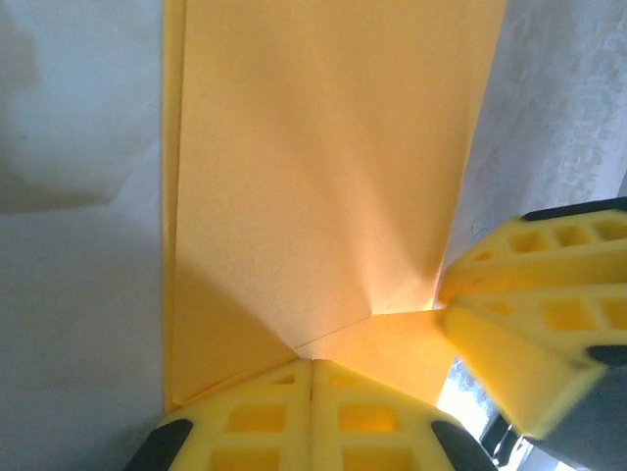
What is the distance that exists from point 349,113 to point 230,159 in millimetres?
29

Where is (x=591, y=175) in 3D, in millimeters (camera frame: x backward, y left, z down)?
(-300, -224, -50)

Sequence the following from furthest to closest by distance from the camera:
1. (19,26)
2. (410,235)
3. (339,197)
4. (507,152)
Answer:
1. (507,152)
2. (410,235)
3. (339,197)
4. (19,26)

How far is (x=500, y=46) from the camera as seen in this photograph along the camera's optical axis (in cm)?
11.7

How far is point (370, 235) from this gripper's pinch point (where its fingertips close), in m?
0.04

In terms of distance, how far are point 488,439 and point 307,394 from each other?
0.32 metres

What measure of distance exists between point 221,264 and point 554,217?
0.12 meters

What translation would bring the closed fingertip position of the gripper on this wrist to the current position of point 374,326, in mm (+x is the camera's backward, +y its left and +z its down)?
(-19, -19, -9)

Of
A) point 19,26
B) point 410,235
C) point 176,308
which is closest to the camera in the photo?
point 19,26

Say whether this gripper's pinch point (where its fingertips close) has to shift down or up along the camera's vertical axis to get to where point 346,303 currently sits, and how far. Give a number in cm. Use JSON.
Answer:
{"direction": "up", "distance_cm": 1.8}

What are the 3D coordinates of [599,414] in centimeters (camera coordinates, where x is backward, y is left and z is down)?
(-9.1, -6.9, 4.2)

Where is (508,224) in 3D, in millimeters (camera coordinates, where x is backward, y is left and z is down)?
(-132, -70, -5)

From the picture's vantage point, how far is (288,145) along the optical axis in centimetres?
6.9

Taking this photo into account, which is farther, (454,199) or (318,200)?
(454,199)

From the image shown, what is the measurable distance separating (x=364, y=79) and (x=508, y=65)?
0.08m

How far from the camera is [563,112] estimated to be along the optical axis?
0.619 ft

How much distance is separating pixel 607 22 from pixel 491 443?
0.31 meters

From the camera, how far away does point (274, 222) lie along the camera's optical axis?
7.2cm

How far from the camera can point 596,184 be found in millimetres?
330

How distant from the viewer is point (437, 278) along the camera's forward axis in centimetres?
13.7

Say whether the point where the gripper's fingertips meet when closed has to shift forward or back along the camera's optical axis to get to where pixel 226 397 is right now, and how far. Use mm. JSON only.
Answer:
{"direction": "back", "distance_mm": 22}

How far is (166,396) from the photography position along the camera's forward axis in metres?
0.07

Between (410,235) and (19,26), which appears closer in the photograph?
(19,26)

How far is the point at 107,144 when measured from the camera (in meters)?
0.05

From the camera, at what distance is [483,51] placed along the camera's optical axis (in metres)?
0.11

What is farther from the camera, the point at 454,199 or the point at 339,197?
the point at 454,199

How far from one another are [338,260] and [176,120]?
5.0 centimetres
